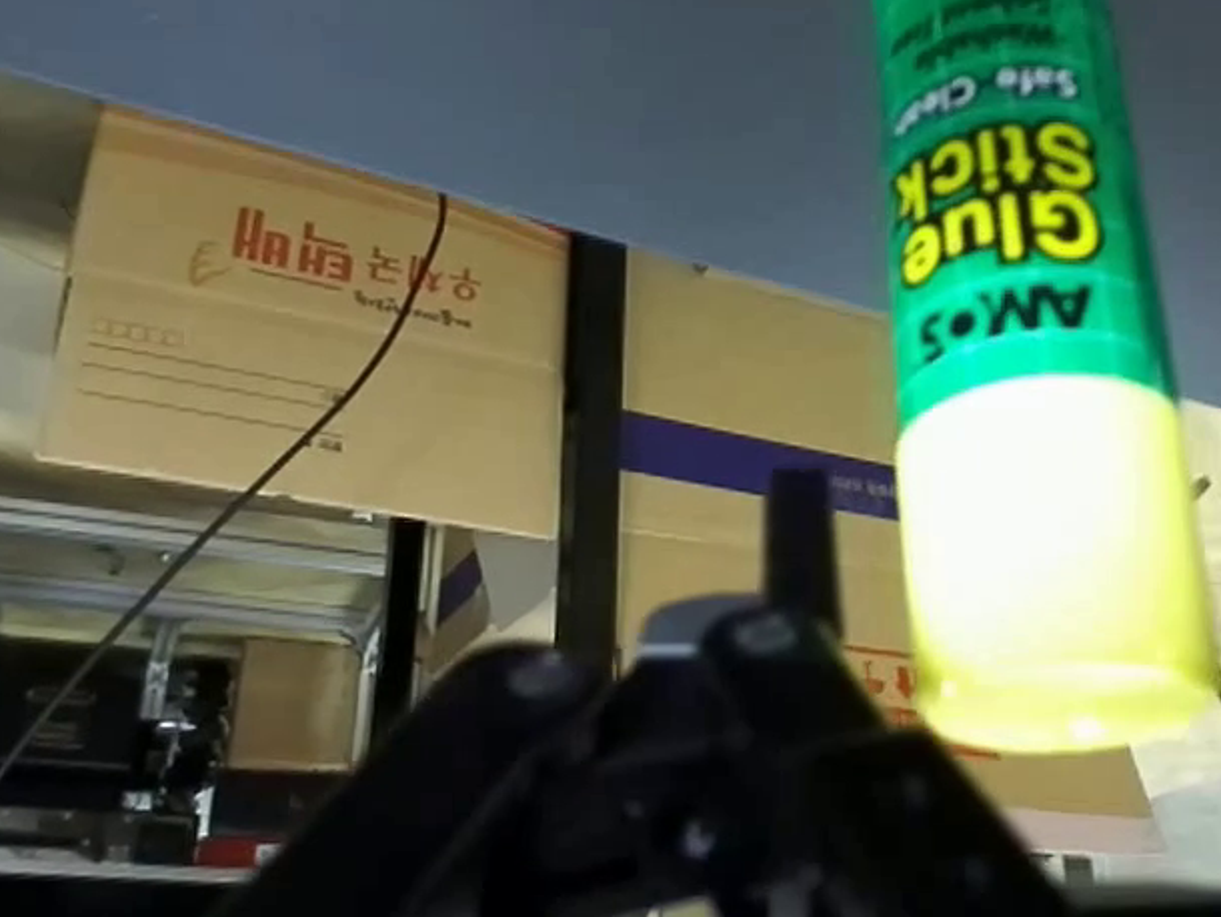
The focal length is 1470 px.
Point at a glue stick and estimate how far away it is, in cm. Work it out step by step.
Location: (1043, 479)
Edge pixels: (894, 289), (1149, 264)
Size in the image = √((1149 - 894)² + (289 - 264)²) = 256 px
Real size ≈ 2.9 cm
Depth = focal length × real size / size in the image = 1470 × 2.9 / 256 = 16.7 cm
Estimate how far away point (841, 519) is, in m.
1.42
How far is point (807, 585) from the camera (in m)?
0.14
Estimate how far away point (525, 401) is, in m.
1.29
